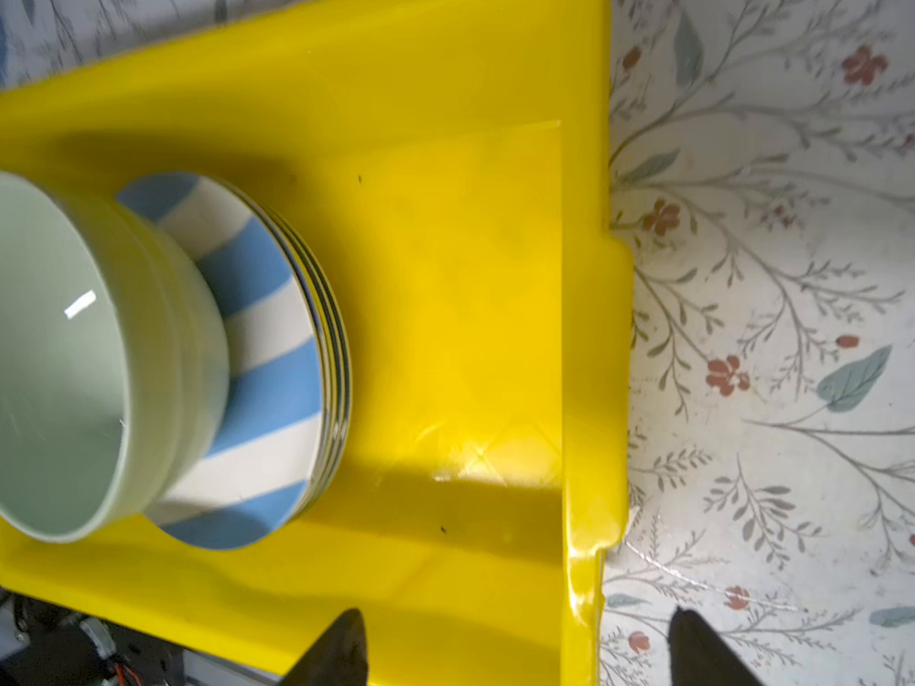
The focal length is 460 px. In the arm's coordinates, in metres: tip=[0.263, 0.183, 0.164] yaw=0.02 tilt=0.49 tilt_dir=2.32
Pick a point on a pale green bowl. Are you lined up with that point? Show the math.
Pale green bowl: pixel (72, 325)
Going straight down, the gripper lands at: (572, 527)
Error right in the image ~ -0.291 m
Error up in the image ~ 0.060 m
Image right, in the arm's axes = (cos(yaw), sin(yaw)) = (cos(0.02), sin(0.02)) = (1.000, 0.020)
Image up, in the arm's axes = (-sin(yaw), cos(yaw)) = (-0.020, 1.000)
Move = error right * image right + error up * image up = -0.291 * (1.000, 0.020) + 0.060 * (-0.020, 1.000) = (-0.292, 0.054) m
Target = tip + move = (0.263, 0.183) + (-0.292, 0.054) = (-0.029, 0.237) m
Length of the move = sqrt((-0.292)**2 + 0.054**2) = 0.297 m
Lined up (within 0.02 m)? 0.297 >= 0.02, so no
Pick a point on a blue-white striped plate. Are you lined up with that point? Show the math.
Blue-white striped plate: pixel (249, 486)
Going straight down, the gripper lands at: (572, 527)
Error right in the image ~ -0.201 m
Error up in the image ~ -0.027 m (measured in the arm's xy plane; from this camera angle, the point appears above the landing spot)
Image right, in the arm's axes = (cos(yaw), sin(yaw)) = (cos(0.02), sin(0.02)) = (1.000, 0.020)
Image up, in the arm's axes = (-sin(yaw), cos(yaw)) = (-0.020, 1.000)
Move = error right * image right + error up * image up = -0.201 * (1.000, 0.020) + (-0.027) * (-0.020, 1.000) = (-0.200, -0.031) m
Target = tip + move = (0.263, 0.183) + (-0.200, -0.031) = (0.063, 0.152) m
Length of the move = sqrt((-0.200)**2 + (-0.031)**2) = 0.202 m
Lined up (within 0.02 m)? 0.202 >= 0.02, so no
